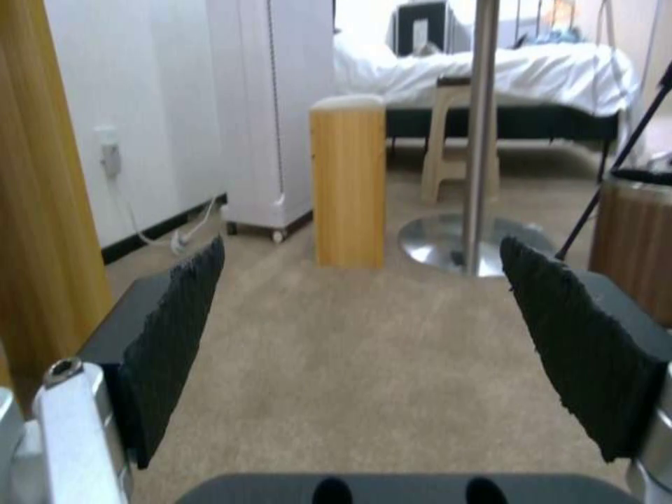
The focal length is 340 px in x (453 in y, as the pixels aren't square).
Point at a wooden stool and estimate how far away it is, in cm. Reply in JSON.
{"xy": [348, 178], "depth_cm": 110.2}
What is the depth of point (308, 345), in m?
0.826
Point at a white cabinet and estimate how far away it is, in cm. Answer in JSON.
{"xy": [270, 105], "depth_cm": 125.0}
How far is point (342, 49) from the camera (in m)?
2.330
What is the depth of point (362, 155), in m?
1.074
